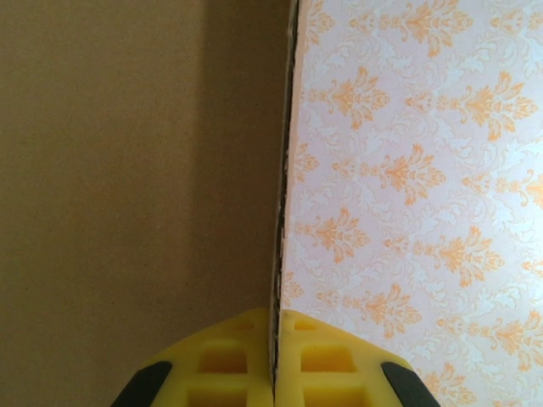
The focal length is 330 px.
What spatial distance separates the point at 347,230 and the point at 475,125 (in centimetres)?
15.6

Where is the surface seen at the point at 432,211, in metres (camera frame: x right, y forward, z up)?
(0.154, 0.324, -0.011)

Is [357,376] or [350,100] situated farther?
[350,100]

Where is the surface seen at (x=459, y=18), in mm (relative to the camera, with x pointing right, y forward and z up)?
(168, 299, 166)

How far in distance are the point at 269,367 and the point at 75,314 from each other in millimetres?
105

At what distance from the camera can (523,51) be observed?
0.945 ft

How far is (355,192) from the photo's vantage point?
344 millimetres

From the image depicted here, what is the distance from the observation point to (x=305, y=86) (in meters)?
0.345

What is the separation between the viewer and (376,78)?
1.067 ft

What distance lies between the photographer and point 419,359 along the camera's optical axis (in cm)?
34.3

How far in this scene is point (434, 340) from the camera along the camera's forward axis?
0.337 m

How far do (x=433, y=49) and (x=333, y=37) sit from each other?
0.096 metres

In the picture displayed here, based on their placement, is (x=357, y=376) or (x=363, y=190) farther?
(x=363, y=190)

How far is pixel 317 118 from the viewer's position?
13.62 inches

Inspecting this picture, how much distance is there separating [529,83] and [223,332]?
13.57 inches

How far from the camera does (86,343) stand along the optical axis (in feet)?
0.431

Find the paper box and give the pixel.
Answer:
(128,170)
